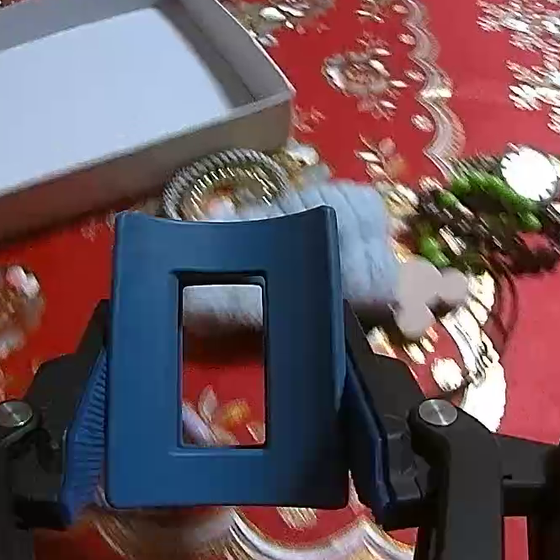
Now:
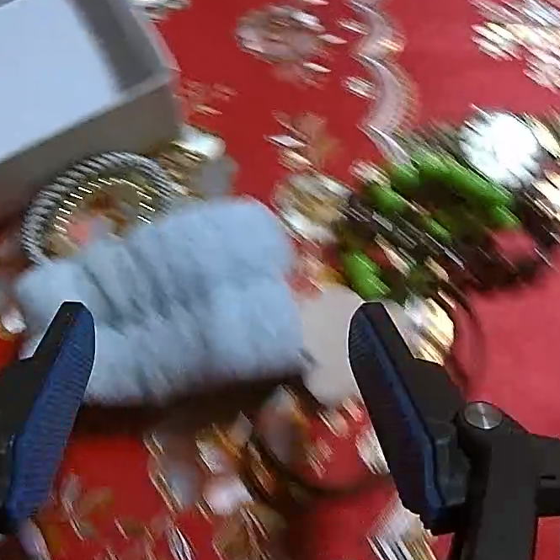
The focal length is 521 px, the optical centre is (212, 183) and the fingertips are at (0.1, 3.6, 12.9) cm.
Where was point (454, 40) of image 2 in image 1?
[493, 92]
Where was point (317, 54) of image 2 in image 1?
[387, 94]
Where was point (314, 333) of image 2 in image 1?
[401, 288]
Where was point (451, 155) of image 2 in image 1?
[494, 176]
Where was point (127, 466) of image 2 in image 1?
[259, 383]
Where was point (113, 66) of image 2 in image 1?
[220, 84]
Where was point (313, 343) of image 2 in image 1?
[401, 293]
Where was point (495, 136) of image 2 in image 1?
[525, 166]
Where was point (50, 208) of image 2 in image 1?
[185, 187]
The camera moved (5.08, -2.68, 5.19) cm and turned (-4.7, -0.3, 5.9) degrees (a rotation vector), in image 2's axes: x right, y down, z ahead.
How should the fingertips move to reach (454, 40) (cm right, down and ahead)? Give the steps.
Match in image 1: (493, 92)
Lens distortion: too large to triangulate
Depth by eye: about 24.2 cm
Right of the camera: about 12.5 cm
Down from the camera: about -7.4 cm
Offset = (right, down, depth) - fingertips = (12.5, -7.4, 24.2) - (0.1, 3.6, 12.9) = (12.4, -11.0, 11.3) cm
Between the fingers? no
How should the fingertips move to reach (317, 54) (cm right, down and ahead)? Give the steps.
Match in image 1: (387, 94)
Lens distortion: too large to triangulate
Depth by eye: about 24.8 cm
Right of the camera: about 5.2 cm
Down from the camera: about -6.4 cm
Offset = (right, down, depth) - fingertips = (5.2, -6.4, 24.8) - (0.1, 3.6, 12.9) = (5.1, -10.0, 11.9) cm
Between the fingers? no
